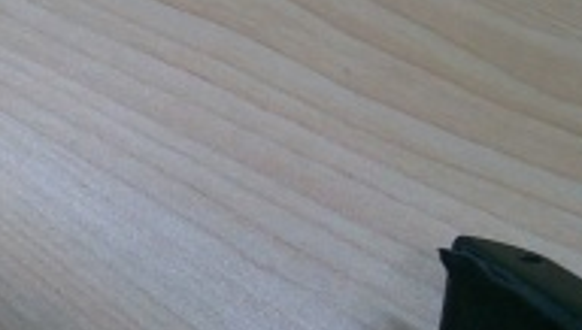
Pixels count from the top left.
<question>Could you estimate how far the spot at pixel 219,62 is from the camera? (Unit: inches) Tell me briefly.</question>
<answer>5 in from the camera.</answer>
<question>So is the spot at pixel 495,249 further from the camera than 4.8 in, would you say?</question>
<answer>no</answer>
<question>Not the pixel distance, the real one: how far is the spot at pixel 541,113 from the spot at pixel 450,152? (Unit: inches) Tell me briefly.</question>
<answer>roughly 1 in</answer>
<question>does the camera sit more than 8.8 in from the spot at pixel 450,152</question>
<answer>no</answer>
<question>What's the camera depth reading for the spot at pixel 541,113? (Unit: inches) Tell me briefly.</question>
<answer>About 6 in from the camera.</answer>
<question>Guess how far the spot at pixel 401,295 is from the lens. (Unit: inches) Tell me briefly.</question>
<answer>The depth is 5 in.</answer>
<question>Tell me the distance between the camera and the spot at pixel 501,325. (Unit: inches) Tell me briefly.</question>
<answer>Approximately 3 in.</answer>
